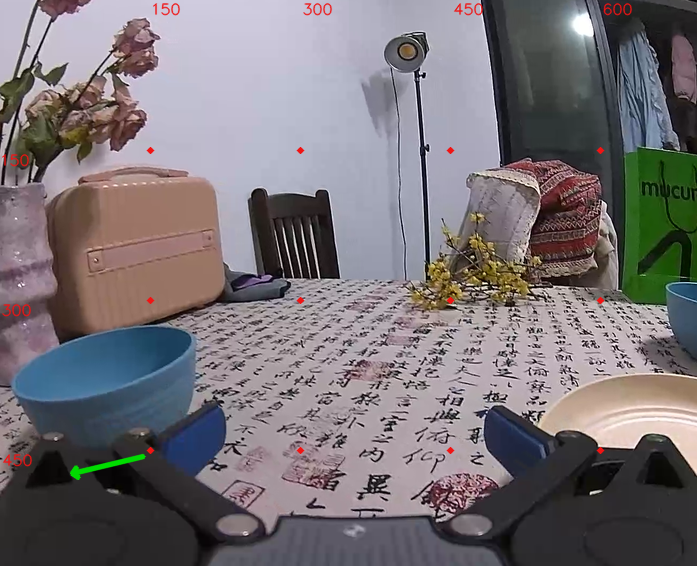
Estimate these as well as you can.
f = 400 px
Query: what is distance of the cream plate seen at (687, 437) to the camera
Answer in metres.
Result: 0.175
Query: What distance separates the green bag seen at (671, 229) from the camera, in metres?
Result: 0.527
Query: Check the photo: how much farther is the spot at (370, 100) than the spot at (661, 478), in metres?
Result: 1.868
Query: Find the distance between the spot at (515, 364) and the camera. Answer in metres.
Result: 0.381
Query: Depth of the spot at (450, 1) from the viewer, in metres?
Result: 1.856
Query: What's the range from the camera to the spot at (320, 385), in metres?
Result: 0.371
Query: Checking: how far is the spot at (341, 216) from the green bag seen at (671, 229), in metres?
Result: 1.276
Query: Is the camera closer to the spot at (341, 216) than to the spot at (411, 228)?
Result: yes
